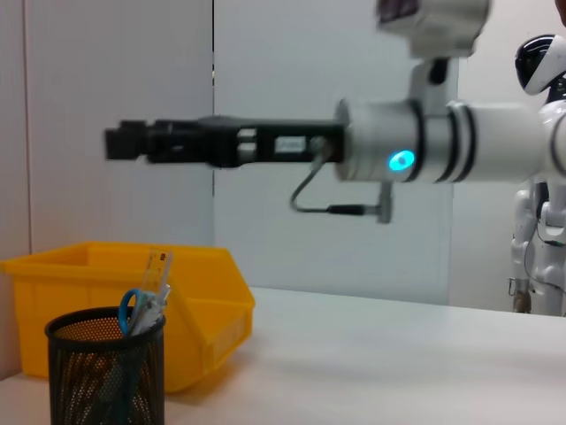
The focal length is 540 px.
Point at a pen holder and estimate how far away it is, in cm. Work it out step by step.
Position in the image: (107, 367)
Endpoints: (49, 365), (164, 365)
Size in the image = 164 - 49 = 115 px
True size ≈ 7.5 cm
Distance from the camera = focal length * true size / size in the image = 540 * 7.5 / 115 = 35.2 cm
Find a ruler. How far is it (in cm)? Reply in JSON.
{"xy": [157, 272], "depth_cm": 38.6}
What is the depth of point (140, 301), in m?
0.383
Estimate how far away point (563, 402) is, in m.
0.504
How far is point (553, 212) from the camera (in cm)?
185.0
